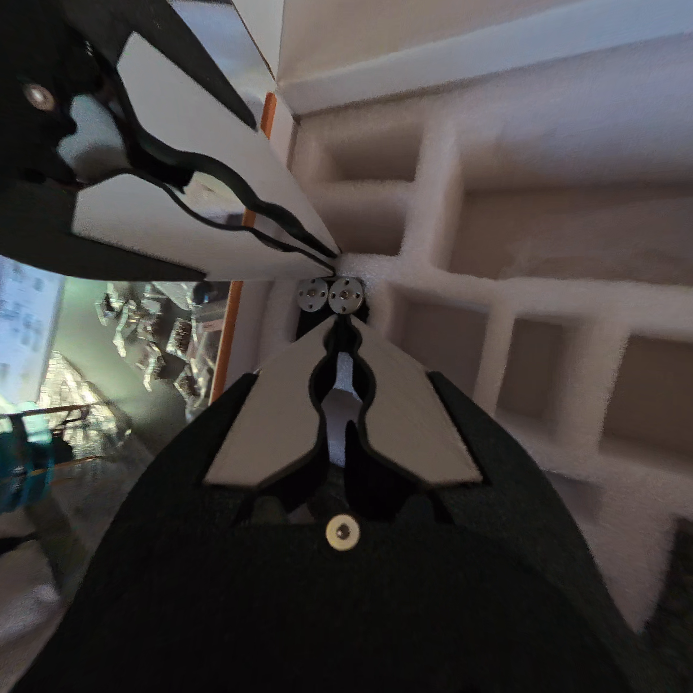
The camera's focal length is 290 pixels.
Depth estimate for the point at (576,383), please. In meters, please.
0.106m

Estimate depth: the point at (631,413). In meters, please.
0.142m

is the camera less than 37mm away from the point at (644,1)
nope

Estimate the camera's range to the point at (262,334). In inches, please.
6.8in

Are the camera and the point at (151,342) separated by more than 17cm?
yep

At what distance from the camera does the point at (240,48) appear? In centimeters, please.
27.7cm

